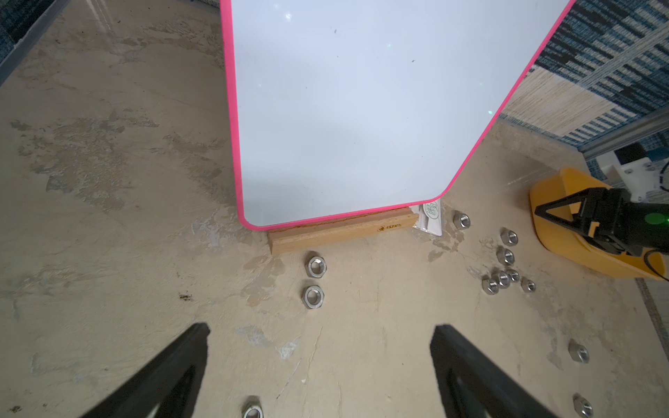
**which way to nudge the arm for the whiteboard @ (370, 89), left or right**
Right

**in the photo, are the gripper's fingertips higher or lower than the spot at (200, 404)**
Higher

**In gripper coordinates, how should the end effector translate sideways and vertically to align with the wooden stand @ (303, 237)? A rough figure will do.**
2 cm left; 5 cm down

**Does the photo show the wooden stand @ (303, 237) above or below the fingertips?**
Above

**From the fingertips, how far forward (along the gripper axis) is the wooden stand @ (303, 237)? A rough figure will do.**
14 cm

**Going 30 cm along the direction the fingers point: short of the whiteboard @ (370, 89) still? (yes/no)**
No

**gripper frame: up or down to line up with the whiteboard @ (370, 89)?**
Up

